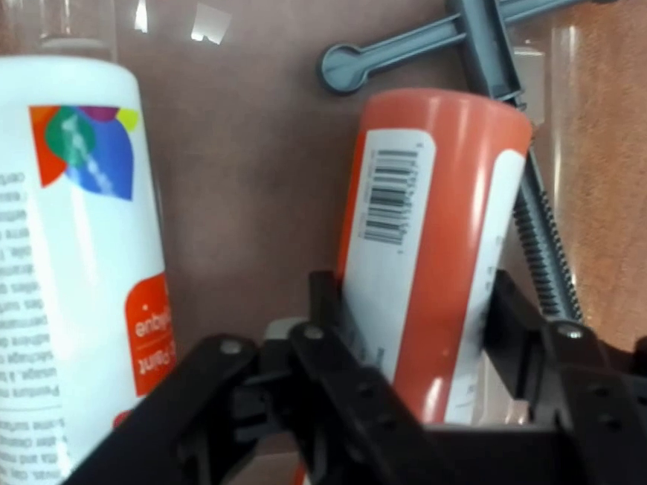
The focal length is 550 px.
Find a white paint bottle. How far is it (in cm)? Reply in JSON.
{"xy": [37, 267], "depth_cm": 13.6}
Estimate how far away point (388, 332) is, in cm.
14.6
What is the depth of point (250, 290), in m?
0.190
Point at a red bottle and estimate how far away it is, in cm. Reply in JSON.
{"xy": [453, 192], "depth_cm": 13.7}
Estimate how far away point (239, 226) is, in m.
0.187
